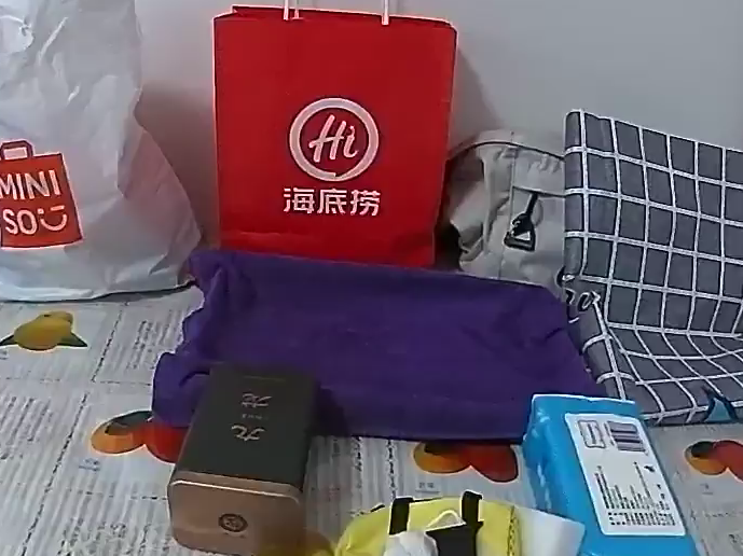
(1) In an unaltered print of this photo, which half, right or left, should you tell a friend to check for the blue tissue pack?
(A) right
(B) left
Solution: A
(2) Suppose the lens faces south horizontally: is the blue tissue pack more to the west or east of the image centre?
(A) east
(B) west
Solution: B
(3) Would someone be mistaken to describe the dark box at (249, 460) as bigger than the white Miniso bag at (49, 158)?
(A) yes
(B) no
Solution: A
(4) Because of the grey bag at (507, 211), which side of the frame is the safe lane, right or left?
(A) left
(B) right
Solution: A
